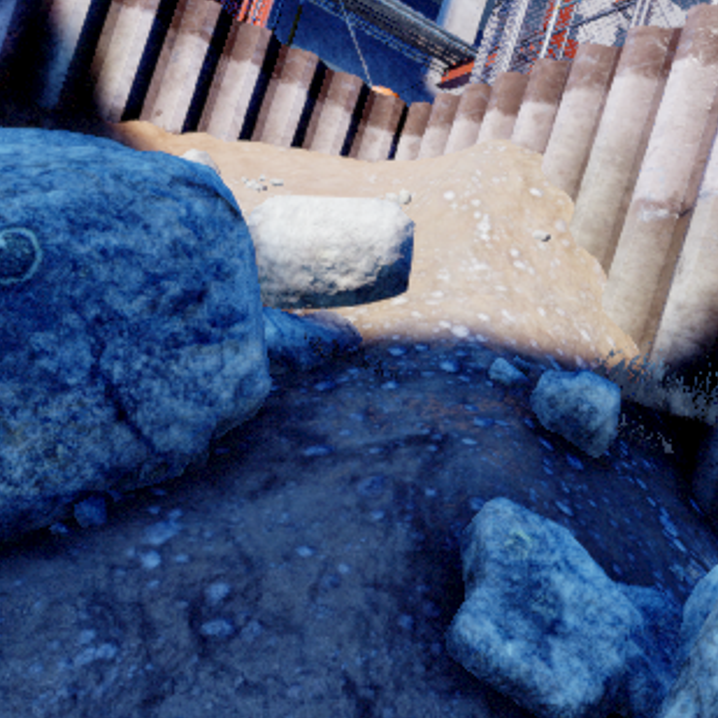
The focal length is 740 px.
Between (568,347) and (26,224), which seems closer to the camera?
(26,224)

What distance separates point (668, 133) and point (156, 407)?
3.57 metres

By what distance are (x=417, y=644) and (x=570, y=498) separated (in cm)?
100

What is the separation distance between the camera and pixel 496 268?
168 inches

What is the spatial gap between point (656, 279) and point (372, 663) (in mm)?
3296

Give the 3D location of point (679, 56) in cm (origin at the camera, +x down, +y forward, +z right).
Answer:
(-184, 439, 196)

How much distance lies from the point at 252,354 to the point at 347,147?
18.0 ft

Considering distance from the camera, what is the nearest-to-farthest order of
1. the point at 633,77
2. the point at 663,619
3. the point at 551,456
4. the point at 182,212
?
the point at 663,619
the point at 182,212
the point at 551,456
the point at 633,77

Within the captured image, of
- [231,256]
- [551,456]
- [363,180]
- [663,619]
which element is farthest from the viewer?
[363,180]

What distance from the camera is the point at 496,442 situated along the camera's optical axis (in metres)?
2.60

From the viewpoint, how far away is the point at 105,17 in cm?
645

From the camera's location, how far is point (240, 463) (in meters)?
2.40

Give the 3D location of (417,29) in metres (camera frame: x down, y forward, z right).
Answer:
(-6.71, 14.88, 1.21)

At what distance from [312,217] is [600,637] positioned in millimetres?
2536

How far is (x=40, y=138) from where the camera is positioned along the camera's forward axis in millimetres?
4180

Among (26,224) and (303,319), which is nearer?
(26,224)

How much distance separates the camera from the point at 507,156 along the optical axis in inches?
212

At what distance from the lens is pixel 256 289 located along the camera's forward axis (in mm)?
2506

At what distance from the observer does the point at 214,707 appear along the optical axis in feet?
5.21

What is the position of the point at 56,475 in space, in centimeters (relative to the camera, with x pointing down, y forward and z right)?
(30, 202, -79)

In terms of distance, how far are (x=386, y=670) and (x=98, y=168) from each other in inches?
59.8

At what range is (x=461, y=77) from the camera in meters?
15.5

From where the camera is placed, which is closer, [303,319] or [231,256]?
[231,256]
